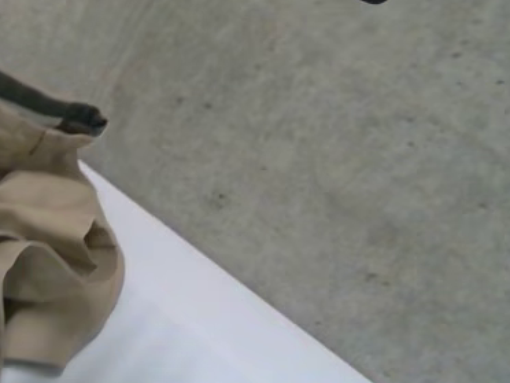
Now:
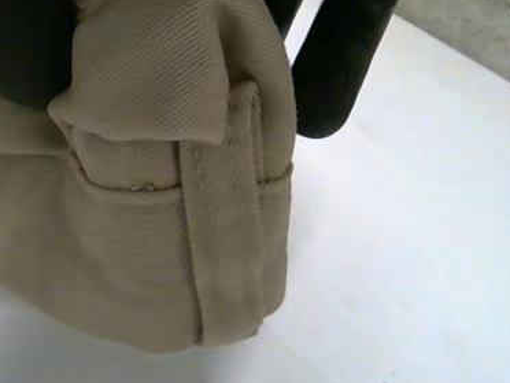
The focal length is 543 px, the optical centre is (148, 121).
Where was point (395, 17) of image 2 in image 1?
[134, 208]
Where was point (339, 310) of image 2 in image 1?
out of view
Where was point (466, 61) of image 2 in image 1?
[187, 251]
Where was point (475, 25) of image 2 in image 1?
[196, 219]
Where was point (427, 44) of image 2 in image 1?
[155, 236]
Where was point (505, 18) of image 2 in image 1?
[217, 216]
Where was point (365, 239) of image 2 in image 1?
out of view
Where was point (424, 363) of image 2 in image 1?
out of view
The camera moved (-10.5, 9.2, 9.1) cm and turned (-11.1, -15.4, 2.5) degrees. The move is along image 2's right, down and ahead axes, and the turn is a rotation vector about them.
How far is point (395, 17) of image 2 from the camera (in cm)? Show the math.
Match in image 1: (134, 208)
Lens distortion: small
With the camera's turn undone = (134, 208) rotated by (11.1, 15.4, -2.5) degrees = (284, 100)
Parallax in x = 284 - 395 = -111 px
Pixels from centre = 284 - 148 = 136 px
Depth = (focal length * move right - pixels from centre * move ahead) / parallax = (543 * (-10.5) - 136 * 9.1) / (-111) = (-5701.5 - 1237.6) / (-111) = -6939.1 / (-111) = 62.5 cm
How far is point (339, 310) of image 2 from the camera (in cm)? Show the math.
Match in image 1: out of view, so can't triangulate
Depth ≈ 30.8 cm
